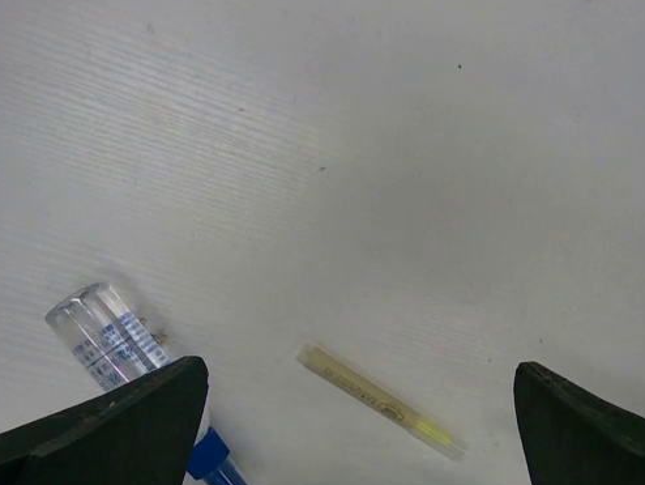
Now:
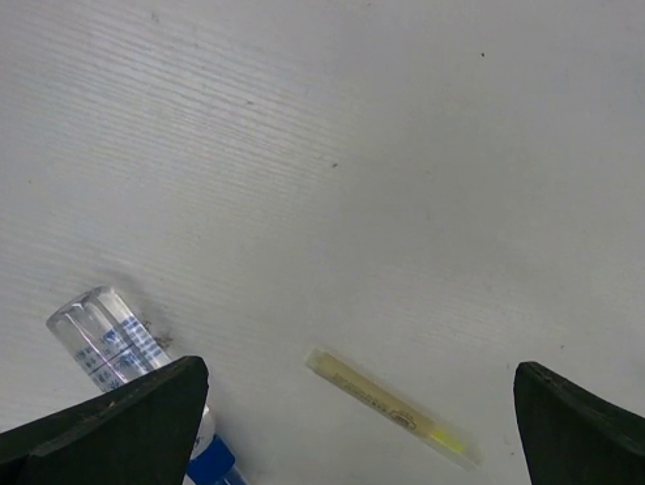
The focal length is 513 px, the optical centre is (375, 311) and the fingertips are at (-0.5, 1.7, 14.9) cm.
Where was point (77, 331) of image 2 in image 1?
[76, 325]
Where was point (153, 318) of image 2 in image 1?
[148, 314]
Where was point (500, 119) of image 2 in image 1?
[478, 128]
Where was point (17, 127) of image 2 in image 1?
[16, 131]
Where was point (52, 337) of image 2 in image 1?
[51, 333]
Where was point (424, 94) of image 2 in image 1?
[406, 103]
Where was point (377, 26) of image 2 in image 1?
[361, 40]
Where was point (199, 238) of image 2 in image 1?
[193, 238]
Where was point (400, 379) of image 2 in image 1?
[387, 373]
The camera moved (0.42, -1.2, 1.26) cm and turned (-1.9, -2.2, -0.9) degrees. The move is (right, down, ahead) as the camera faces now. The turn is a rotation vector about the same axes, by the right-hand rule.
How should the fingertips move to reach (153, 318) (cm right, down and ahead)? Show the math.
Match in image 1: (148, 314)
Lens distortion: small
Without the rotation = (148, 314) rotated by (1.9, 2.2, 0.9) degrees = (171, 294)
Parallax in y = 294 - 318 = -24 px
Pixels from centre = 294 - 311 = -17 px
Depth = (focal length · move down - pixels from centre · move ahead) / parallax = (513 · (-1.2) - (-17) · 1.26) / (-24) = (-615.6 - (-21.42)) / (-24) = -594.18 / (-24) = 24.8 cm
Right of the camera = (x - centre x) · depth / focal length = (153 - 375) · 24.8 / 513 = -10.7 cm
Down from the camera = (y - centre y) · depth / focal length = (318 - 311) · 24.8 / 513 = 0.3 cm
Offset = (right, down, depth) - fingertips = (-10.7, 0.3, 24.8) - (-0.5, 1.7, 14.9) = (-10.2, -1.4, 9.9) cm
If I closed now, would that point be between the fingertips? no
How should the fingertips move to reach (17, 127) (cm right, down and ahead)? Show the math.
Match in image 1: (16, 131)
Lens distortion: small
Without the rotation = (16, 131) rotated by (1.9, 2.2, 0.9) degrees = (43, 111)
Parallax in x = 43 - 17 = 26 px
Pixels from centre = 43 - 375 = -332 px
Depth = (focal length · move right - pixels from centre · move ahead) / parallax = (513 · 0.42 - (-332) · 1.26) / 26 = (215.46 - (-418.32)) / 26 = 633.78 / 26 = 24.4 cm
Right of the camera ≈ -17.4 cm
Down from the camera ≈ -8.9 cm
Offset = (right, down, depth) - fingertips = (-17.4, -8.9, 24.4) - (-0.5, 1.7, 14.9) = (-16.9, -10.6, 9.5) cm
If I closed now, would that point be between the fingertips? no
